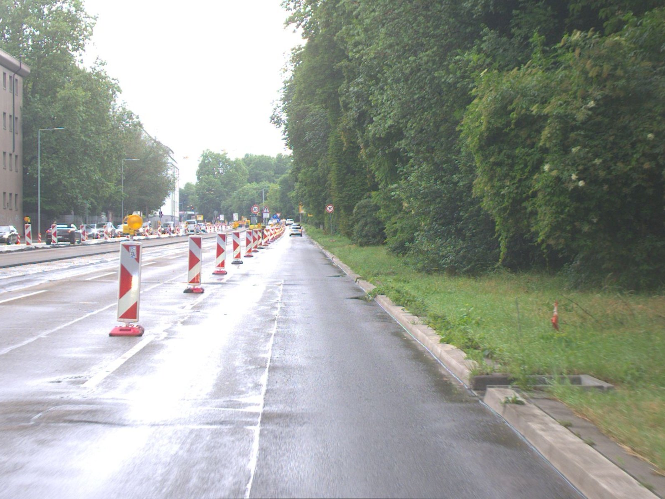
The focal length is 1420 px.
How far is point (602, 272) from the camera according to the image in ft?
85.5

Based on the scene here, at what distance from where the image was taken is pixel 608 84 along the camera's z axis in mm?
25393

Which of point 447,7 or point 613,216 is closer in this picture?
point 613,216

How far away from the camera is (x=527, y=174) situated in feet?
85.1

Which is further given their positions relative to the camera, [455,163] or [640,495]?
[455,163]

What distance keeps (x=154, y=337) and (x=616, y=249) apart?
950 centimetres

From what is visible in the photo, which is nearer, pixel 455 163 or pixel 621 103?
pixel 621 103

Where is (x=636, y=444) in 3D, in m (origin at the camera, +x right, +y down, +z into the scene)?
(1.94, 1.24, 9.11)

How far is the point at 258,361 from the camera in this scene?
15483 millimetres

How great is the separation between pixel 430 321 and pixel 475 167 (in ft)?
40.7

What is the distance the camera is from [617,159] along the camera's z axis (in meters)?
25.0

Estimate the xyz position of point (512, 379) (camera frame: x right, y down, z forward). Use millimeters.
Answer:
(1647, 1176, 13062)

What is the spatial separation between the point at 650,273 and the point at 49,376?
14652mm

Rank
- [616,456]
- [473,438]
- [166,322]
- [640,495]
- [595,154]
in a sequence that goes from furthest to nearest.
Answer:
[595,154], [166,322], [473,438], [616,456], [640,495]

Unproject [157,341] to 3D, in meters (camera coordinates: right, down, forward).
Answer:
(-2.22, 1.15, 17.99)

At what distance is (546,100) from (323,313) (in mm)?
5903

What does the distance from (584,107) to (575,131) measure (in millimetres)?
530

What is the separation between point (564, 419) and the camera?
1047 centimetres

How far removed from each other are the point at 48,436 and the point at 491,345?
7.17 meters

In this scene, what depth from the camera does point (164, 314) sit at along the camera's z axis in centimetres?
2328

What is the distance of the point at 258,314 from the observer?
2382cm

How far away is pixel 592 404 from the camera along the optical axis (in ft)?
34.9

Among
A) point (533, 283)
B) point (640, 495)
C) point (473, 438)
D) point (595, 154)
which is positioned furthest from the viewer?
point (533, 283)
